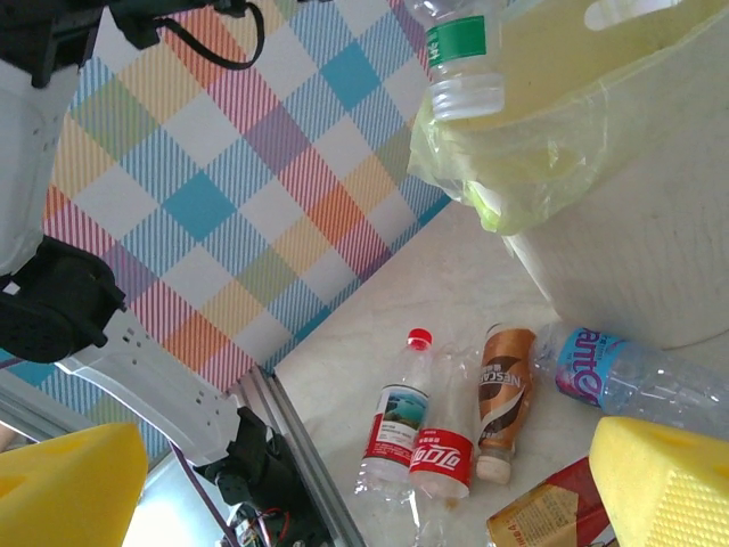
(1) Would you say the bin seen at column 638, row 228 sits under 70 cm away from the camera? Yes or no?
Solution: yes
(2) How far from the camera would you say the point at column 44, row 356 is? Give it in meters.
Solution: 0.377 m
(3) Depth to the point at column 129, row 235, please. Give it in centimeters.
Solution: 70.4 cm
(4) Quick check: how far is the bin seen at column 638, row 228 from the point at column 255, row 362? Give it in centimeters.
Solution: 70.6 cm
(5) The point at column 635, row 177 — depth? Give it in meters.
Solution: 0.306 m
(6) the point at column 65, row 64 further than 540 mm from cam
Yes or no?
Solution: no
